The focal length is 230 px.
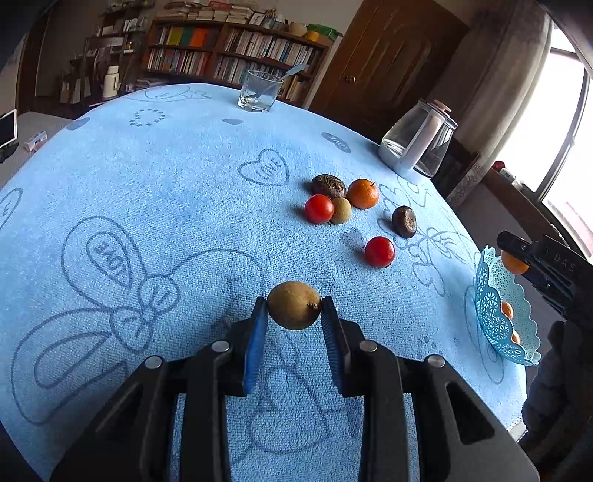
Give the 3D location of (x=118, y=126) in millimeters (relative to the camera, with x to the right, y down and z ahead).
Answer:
(-217, -146, 190)

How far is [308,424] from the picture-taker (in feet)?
0.313

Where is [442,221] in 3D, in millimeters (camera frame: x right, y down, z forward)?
(295, -45, 383)

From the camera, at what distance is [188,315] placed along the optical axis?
11.5 cm

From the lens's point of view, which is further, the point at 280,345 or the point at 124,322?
the point at 280,345

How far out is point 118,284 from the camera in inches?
4.11

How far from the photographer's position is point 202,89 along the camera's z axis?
1.233ft

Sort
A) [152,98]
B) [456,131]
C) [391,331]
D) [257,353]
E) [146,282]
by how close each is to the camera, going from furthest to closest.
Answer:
[456,131] > [152,98] > [391,331] > [146,282] > [257,353]

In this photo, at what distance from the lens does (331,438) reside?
0.092 meters

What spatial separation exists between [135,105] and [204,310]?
1.088ft

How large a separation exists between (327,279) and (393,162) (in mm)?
393

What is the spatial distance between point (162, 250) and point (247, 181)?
0.116 meters

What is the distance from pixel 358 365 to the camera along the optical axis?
2.78 inches

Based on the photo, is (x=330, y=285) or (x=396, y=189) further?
(x=396, y=189)

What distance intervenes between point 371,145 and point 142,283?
56.8 centimetres

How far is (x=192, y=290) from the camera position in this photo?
126 millimetres

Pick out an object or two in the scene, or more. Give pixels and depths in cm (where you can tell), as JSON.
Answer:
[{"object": "basket", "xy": [497, 311]}, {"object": "small yellow fruit", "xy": [341, 210], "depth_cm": 22.3}, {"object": "yellow-brown round fruit", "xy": [294, 304], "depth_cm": 10.9}, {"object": "spoon", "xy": [296, 70], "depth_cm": 32.0}]

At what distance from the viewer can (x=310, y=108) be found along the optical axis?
165.4cm
